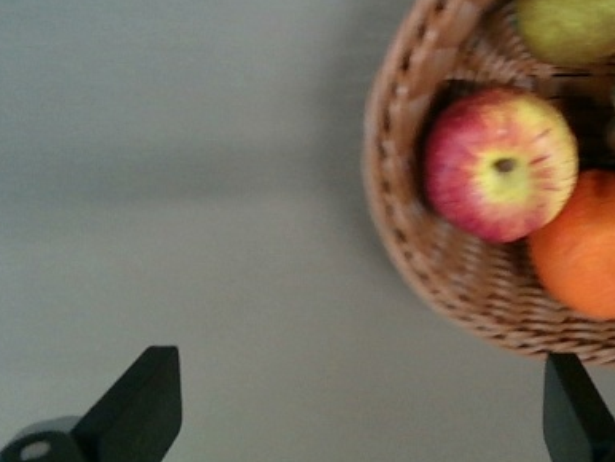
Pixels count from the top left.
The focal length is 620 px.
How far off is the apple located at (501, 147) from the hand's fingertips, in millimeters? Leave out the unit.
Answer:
134
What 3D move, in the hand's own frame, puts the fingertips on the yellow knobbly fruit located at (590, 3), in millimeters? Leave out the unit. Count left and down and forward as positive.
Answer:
(-87, -115, 96)
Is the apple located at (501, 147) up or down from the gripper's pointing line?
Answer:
up
